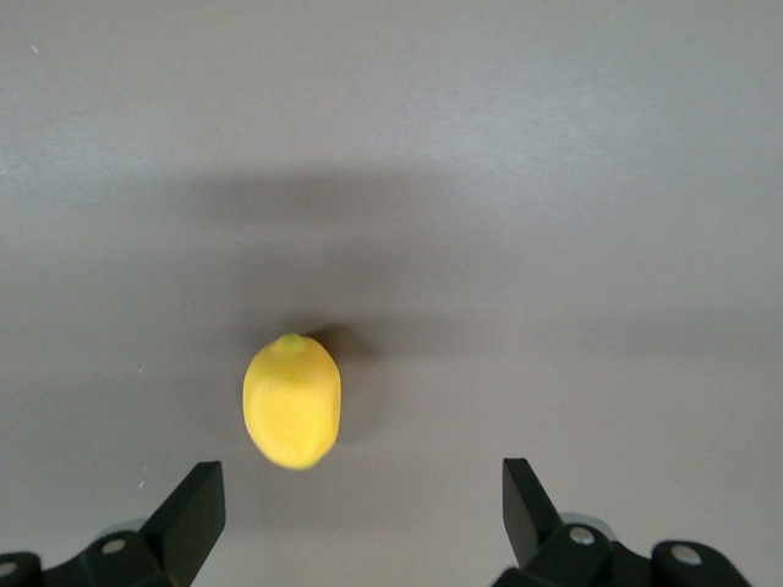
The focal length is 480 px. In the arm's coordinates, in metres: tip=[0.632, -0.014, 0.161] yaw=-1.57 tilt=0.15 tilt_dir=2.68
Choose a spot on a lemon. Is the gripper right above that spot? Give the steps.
Lemon: pixel (291, 378)
Going straight down, the gripper lands at: (392, 323)
Error right in the image ≈ -0.058 m
Error up in the image ≈ -0.020 m
Image right, in the arm's axes = (cos(yaw), sin(yaw)) = (cos(-1.57), sin(-1.57)) = (0.001, -1.000)
Image up, in the arm's axes = (-sin(yaw), cos(yaw)) = (1.000, 0.001)
Move = error right × image right + error up × image up = -0.058 × (0.001, -1.000) + (-0.020) × (1.000, 0.001) = (-0.020, 0.058) m
Target = tip + move = (0.632, -0.014) + (-0.020, 0.058) = (0.612, 0.044) m
Length of the move = √((-0.020)² + 0.058²) = 0.061 m
Lined up (within 0.02 m)? 0.061 ≥ 0.02, so no
